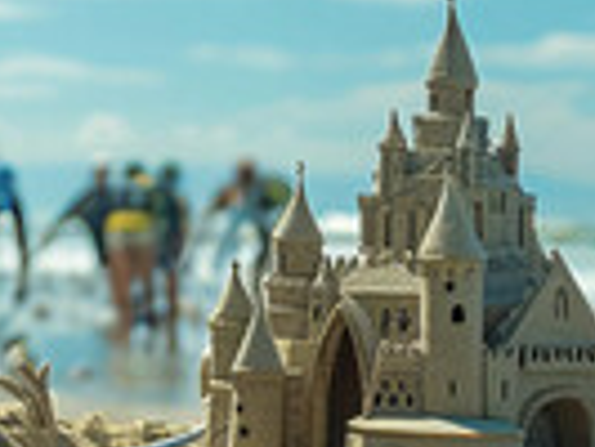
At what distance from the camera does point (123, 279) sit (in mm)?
19105

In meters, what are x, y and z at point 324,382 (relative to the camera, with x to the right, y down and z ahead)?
(0.07, 0.41, 4.62)

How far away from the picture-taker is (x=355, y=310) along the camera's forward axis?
4.54 metres

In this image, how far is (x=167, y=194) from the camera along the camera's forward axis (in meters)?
19.4

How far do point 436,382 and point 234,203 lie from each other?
51.3 ft

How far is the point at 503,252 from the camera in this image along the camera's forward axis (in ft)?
15.6

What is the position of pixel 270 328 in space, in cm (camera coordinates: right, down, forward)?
(-7, 28, 476)

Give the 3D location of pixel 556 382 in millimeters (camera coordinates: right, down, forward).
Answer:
(639, 393, 4501)

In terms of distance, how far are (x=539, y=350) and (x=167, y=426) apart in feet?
4.55

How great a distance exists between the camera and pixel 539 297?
179 inches

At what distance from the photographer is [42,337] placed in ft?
61.0

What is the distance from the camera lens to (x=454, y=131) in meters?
4.76

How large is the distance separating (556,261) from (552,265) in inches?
0.6

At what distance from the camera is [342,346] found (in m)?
4.64

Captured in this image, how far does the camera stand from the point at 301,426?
460cm
